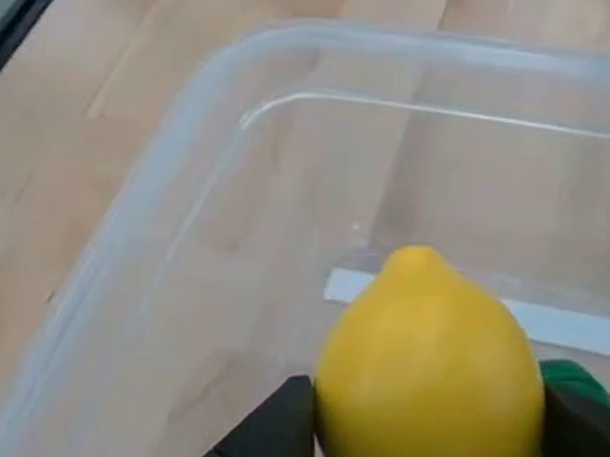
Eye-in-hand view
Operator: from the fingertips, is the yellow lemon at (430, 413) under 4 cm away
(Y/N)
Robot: Y.
